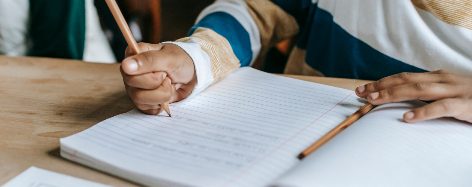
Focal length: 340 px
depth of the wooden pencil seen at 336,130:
15in
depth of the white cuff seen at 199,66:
19in
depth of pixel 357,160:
13in
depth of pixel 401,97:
17in
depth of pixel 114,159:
13in
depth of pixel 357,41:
27in
